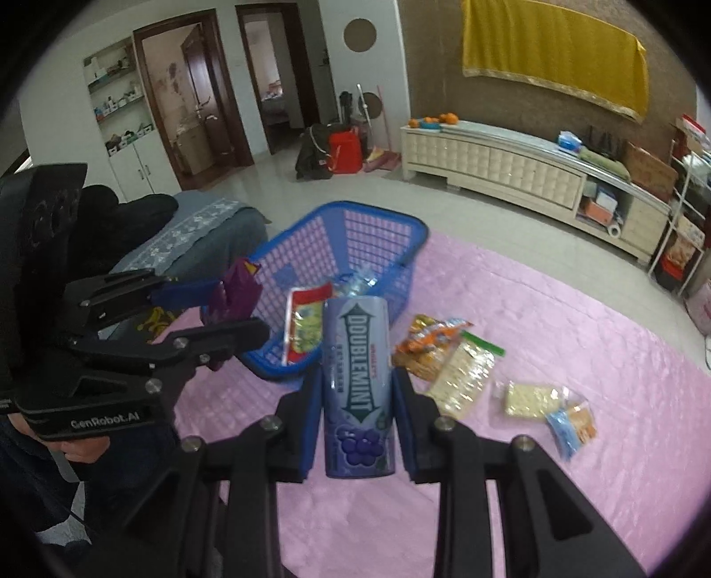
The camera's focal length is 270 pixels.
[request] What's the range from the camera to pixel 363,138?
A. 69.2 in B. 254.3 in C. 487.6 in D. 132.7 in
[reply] A.
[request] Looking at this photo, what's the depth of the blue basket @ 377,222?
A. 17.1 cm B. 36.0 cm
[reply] B.
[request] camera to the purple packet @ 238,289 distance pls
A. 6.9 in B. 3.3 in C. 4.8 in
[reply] C.
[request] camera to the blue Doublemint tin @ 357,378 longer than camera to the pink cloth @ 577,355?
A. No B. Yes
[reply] A.
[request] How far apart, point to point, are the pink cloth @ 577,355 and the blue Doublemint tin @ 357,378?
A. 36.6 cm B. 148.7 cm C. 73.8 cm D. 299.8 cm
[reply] A.
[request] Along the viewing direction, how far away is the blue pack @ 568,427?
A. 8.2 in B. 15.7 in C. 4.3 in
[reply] A.
